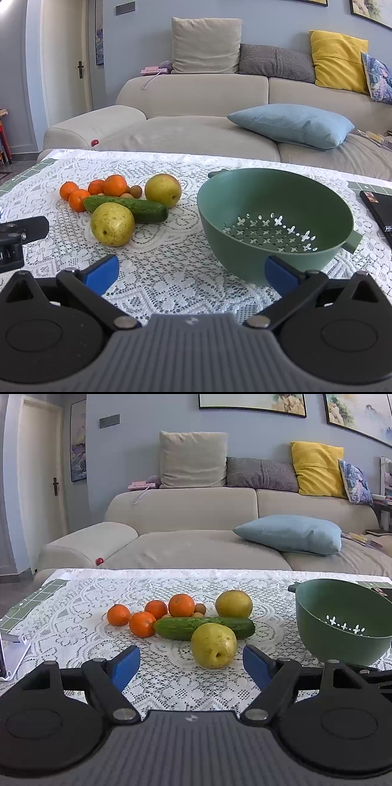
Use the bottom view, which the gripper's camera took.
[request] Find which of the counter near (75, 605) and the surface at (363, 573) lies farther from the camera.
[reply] the surface at (363, 573)
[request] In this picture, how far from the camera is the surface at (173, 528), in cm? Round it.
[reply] 134 cm
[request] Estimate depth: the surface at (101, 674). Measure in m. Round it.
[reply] 0.08 m
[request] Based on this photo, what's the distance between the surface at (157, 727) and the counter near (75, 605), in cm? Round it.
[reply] 51 cm
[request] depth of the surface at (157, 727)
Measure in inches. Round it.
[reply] 2 in
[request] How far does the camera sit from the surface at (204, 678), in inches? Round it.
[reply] 11 in
